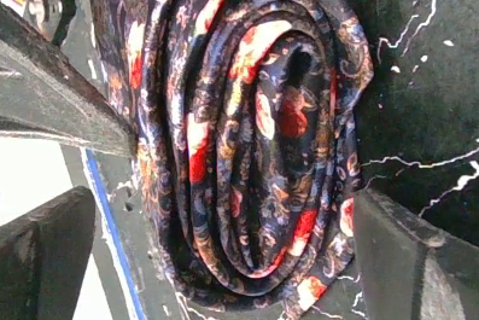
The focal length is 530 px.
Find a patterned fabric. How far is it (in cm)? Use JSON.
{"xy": [231, 42], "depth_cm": 12.5}
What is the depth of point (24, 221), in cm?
11.2
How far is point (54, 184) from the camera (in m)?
0.437
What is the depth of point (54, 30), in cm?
33.3
